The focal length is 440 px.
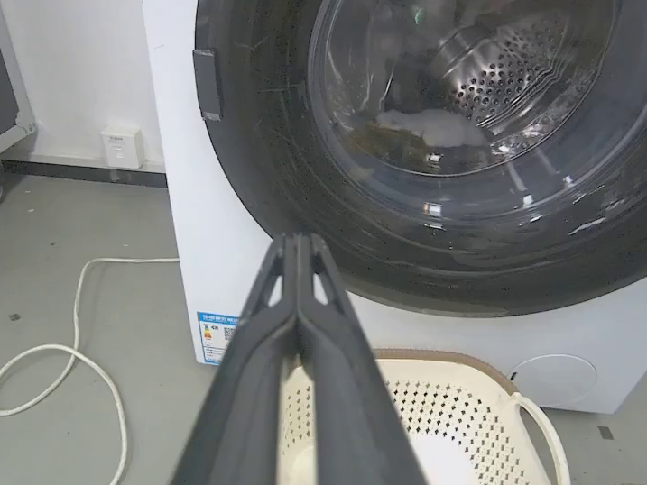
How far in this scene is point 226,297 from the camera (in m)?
0.587

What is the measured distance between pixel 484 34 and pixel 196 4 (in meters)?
0.263

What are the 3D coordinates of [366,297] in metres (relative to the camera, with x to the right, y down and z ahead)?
(0.047, 0.061, 0.502)

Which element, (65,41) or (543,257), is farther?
(65,41)

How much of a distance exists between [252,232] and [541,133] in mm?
328

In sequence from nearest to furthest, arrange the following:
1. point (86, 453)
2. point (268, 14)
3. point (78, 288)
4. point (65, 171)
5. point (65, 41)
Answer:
point (268, 14) < point (86, 453) < point (78, 288) < point (65, 41) < point (65, 171)

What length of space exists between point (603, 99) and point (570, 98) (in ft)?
0.093

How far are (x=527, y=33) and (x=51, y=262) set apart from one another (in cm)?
94.7

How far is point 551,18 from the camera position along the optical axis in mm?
386

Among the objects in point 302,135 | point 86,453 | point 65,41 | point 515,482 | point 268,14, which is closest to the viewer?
point 268,14

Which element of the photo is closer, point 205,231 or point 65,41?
point 205,231

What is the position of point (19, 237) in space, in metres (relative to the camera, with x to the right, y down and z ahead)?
(-0.700, -0.010, 0.971)

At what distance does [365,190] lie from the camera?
47.0cm

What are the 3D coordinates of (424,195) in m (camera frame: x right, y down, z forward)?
(0.109, -0.052, 0.487)

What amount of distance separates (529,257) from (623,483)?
399 mm

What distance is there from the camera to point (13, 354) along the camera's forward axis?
0.713 m

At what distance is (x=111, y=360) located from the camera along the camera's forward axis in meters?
0.714

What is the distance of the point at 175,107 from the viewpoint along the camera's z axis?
0.429 metres

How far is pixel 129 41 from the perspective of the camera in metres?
0.943

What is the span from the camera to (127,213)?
3.486 feet

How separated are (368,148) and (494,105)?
0.430 feet

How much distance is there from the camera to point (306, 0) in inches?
14.23

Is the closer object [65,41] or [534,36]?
[534,36]
